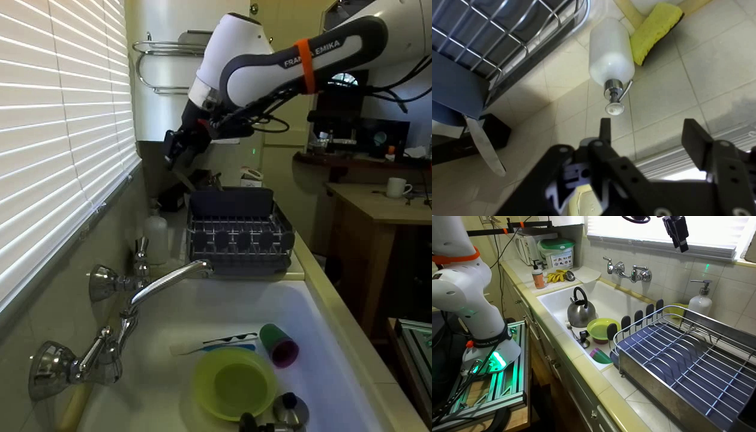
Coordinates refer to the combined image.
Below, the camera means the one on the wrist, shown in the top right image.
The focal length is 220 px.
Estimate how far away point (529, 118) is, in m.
0.649
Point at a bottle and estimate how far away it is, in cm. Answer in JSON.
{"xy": [611, 51], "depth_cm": 33.7}
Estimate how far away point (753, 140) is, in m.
0.244
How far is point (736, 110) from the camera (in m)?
0.271
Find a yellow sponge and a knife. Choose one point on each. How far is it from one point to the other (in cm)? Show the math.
Yellow sponge: pixel (654, 31), depth ≈ 38.3 cm
Knife: pixel (484, 147), depth ≈ 39.1 cm
Difference across the image ≈ 36.1 cm
Depth difference = 39.1 − 38.3 = 0.8 cm
Total distance = √(difference across the image² + depth difference²) = √(36.1² + 0.8²) = 36.1 cm
